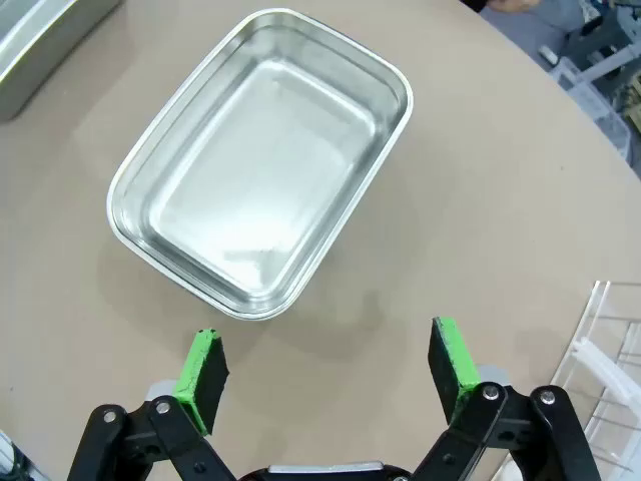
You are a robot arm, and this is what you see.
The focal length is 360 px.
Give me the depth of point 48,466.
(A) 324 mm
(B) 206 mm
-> (B) 206 mm
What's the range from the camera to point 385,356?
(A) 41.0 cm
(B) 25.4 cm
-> (B) 25.4 cm
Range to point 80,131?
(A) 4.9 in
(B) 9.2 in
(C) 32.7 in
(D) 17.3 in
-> (B) 9.2 in
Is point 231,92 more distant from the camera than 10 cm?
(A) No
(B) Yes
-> (B) Yes
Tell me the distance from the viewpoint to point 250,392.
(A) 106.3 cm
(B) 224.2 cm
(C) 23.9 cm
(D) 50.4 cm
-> (C) 23.9 cm
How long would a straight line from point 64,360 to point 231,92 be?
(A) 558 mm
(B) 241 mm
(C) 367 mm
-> (B) 241 mm
